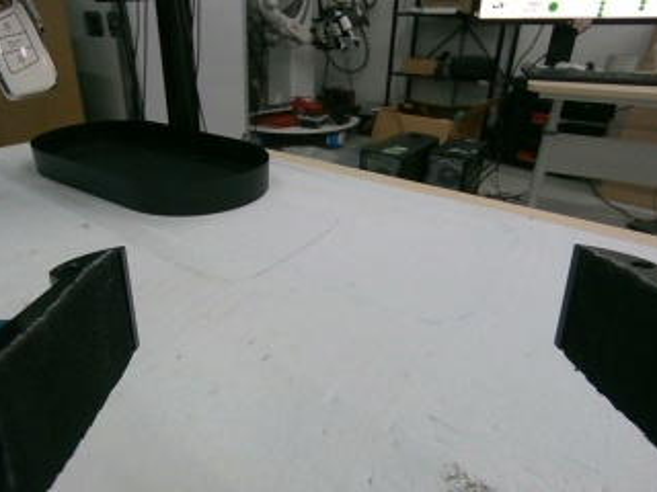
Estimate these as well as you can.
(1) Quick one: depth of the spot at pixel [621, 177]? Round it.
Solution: 168 cm
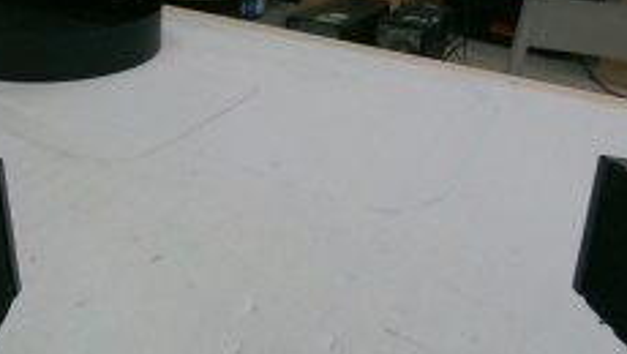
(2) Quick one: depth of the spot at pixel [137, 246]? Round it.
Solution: 22 cm
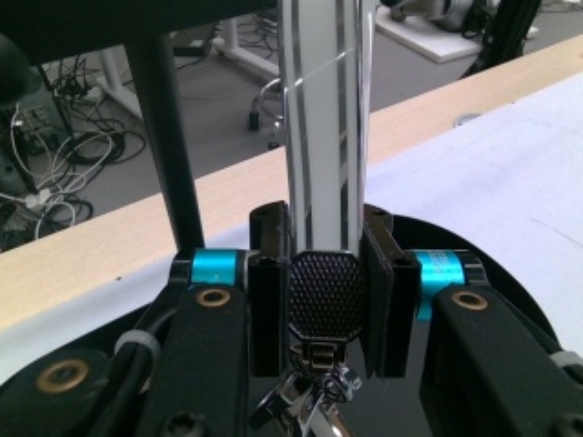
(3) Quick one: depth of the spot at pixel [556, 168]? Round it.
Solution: 33 cm
